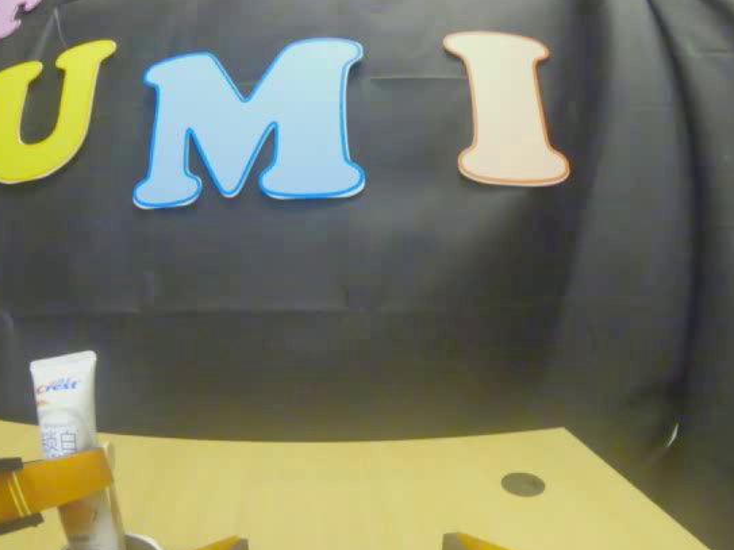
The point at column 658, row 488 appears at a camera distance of 0.553 metres.
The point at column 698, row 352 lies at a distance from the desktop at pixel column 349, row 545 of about 0.607 metres.
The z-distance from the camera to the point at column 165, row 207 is 0.603 metres.
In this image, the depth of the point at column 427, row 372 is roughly 0.617 metres.
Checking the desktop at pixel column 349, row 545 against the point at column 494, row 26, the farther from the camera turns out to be the point at column 494, row 26.
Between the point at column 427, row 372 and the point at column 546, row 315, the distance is 0.205 metres.
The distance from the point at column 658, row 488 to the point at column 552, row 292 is 0.458 metres.
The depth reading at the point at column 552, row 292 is 0.609 metres.
